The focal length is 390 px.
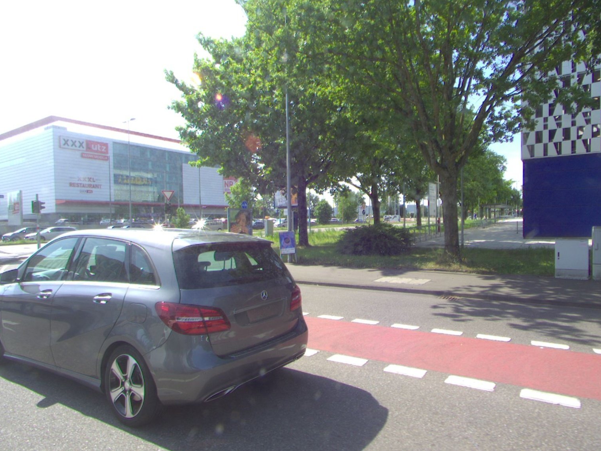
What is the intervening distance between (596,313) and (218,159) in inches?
812

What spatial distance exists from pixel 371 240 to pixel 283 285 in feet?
47.0

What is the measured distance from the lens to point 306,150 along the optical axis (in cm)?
1788

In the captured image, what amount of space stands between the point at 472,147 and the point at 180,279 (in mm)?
12444

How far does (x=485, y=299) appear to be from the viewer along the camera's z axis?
29.0ft

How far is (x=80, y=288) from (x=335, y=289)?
766 centimetres

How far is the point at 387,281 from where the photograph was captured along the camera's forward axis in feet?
36.7

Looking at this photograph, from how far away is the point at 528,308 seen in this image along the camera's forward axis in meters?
7.81

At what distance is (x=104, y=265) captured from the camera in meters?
4.10

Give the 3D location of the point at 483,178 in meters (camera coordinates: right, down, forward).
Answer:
(25.17, -6.20, 52.34)

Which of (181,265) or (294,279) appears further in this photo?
(294,279)

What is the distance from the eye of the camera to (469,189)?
50592 millimetres

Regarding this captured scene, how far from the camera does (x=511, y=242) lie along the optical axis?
72.2 feet

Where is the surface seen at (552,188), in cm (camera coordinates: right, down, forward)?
(1531, -219, 2286)

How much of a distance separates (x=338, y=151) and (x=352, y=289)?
1150cm

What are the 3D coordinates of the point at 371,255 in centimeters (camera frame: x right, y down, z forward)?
(317, 129, 1708)

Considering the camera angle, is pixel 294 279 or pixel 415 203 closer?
pixel 294 279

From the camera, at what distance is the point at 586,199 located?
71.8 ft

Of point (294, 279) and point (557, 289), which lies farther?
point (557, 289)

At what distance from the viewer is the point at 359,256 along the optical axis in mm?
16909

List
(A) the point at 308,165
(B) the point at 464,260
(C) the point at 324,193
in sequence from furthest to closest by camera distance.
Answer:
(C) the point at 324,193 > (A) the point at 308,165 > (B) the point at 464,260

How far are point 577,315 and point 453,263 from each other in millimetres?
5706

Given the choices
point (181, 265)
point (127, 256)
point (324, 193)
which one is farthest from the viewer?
point (324, 193)
